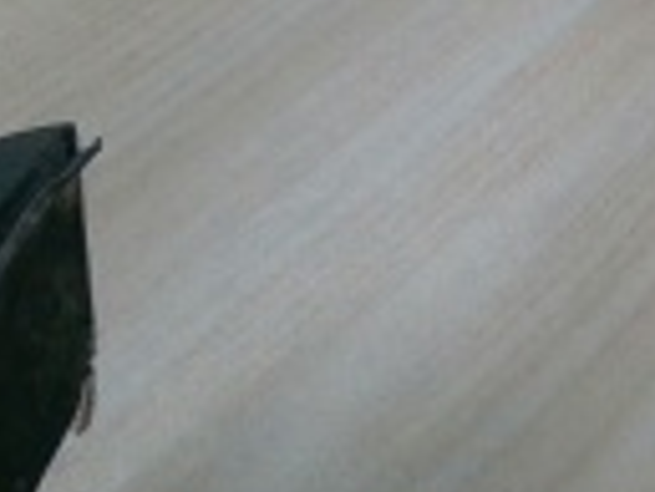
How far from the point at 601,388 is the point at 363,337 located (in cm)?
3.0

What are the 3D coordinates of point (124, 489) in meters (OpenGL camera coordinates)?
(-0.023, -0.027, -0.131)

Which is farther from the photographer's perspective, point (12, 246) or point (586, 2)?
point (586, 2)

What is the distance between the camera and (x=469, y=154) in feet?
0.508

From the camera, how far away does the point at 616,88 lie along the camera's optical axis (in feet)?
0.531

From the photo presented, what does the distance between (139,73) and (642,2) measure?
7.9 centimetres

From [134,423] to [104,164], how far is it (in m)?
0.037

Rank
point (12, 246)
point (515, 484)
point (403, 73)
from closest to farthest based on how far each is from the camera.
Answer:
point (12, 246)
point (515, 484)
point (403, 73)

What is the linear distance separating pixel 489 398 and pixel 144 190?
0.053 m

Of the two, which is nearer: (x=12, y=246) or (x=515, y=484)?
(x=12, y=246)

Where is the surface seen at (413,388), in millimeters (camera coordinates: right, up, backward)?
(11, -17, -138)

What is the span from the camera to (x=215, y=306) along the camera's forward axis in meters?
0.142

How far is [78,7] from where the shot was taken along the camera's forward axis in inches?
6.46

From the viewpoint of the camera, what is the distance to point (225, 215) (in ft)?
0.487

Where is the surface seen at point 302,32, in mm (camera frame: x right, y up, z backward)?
(-4, 32, -164)

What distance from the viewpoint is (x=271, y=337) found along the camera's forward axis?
0.460 feet

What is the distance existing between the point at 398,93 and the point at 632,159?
1.37 inches

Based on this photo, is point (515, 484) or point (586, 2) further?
point (586, 2)

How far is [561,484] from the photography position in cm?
13.3

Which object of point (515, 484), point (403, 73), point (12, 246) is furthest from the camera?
point (403, 73)

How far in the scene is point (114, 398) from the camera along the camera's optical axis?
136 millimetres

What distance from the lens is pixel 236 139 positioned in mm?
154

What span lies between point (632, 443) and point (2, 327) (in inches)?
3.33
